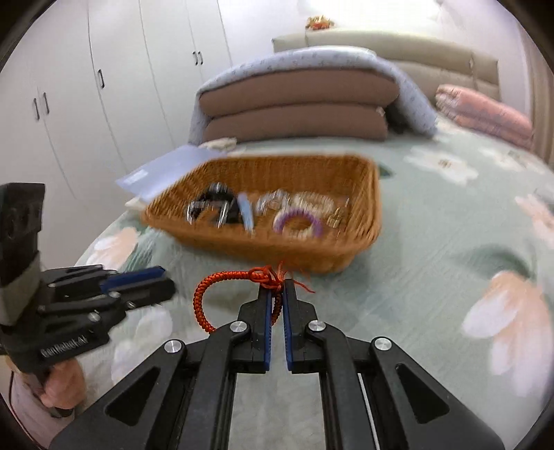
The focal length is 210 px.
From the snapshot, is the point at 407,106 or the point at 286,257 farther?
the point at 407,106

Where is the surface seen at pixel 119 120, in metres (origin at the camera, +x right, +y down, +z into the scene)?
(-0.884, -0.623, 0.836)

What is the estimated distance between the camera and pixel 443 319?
135 millimetres

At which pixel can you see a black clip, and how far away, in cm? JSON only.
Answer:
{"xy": [216, 204], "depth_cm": 26.4}

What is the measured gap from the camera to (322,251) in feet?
0.491

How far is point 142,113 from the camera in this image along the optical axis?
962 millimetres

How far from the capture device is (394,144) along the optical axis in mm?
478

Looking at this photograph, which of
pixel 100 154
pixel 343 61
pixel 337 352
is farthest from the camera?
pixel 100 154

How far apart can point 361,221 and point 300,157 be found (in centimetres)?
16.0

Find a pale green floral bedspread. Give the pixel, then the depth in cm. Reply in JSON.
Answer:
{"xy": [450, 242], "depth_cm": 19.7}

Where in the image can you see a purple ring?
(298, 222)

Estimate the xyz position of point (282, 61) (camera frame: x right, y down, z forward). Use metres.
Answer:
(0.018, -0.488, 0.470)

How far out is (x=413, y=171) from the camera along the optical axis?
0.344m

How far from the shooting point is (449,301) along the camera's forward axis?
0.476 ft

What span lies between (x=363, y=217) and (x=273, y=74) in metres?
0.560

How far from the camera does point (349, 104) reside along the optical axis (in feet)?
1.647

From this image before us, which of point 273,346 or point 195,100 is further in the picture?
point 195,100

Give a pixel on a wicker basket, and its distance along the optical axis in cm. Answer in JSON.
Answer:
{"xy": [371, 194], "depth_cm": 18.9}

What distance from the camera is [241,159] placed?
33.8cm

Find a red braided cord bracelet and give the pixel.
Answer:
[220, 276]

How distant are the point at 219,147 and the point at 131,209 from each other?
291mm

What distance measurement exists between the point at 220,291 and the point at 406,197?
294 mm
